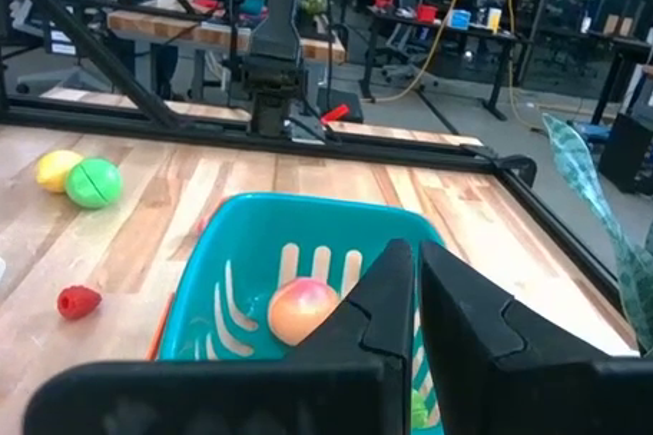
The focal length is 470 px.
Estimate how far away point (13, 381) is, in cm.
35.8
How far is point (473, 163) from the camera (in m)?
0.91
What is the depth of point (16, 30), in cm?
231.3
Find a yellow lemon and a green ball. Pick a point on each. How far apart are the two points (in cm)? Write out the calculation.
Yellow lemon: at (57, 162), depth: about 56.6 cm
Green ball: at (95, 181), depth: about 55.9 cm
Difference across the image: about 5.5 cm
Depth difference = 56.6 - 55.9 = 0.7 cm
Straight-line distance = sqrt(difference across the image^2 + depth difference^2) = sqrt(5.5^2 + 0.7^2) = 5.5 cm
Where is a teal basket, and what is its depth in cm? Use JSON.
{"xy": [277, 238], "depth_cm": 45.8}
